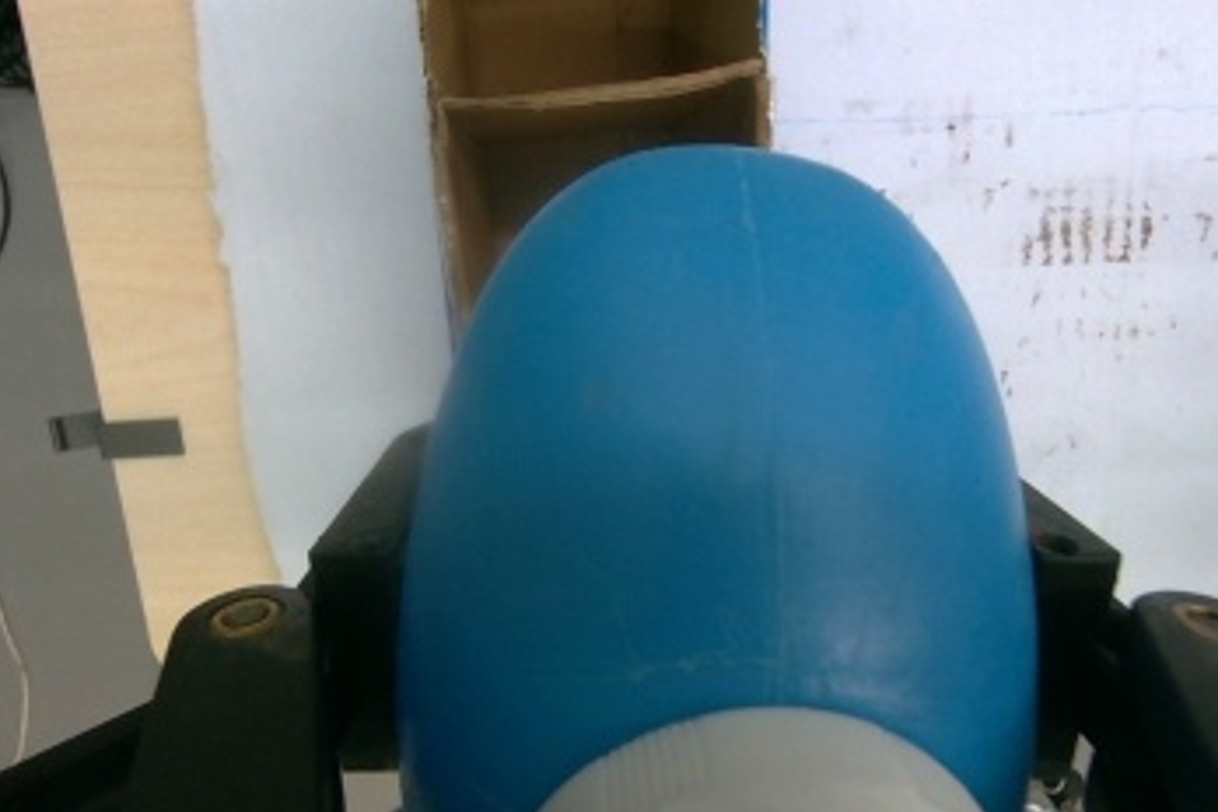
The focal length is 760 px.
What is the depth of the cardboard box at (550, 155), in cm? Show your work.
Actual span: about 10.3 cm
Edge pixels: (435, 166), (766, 136)
Span in pixels = sqrt((766 - 435)^2 + (166 - 136)^2) = 332 px
Depth = focal length * actual span / span in pixels = 760 * 10.3 / 332 = 23.6 cm
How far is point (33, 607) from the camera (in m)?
1.212
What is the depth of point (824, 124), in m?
0.398
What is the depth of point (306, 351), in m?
0.422
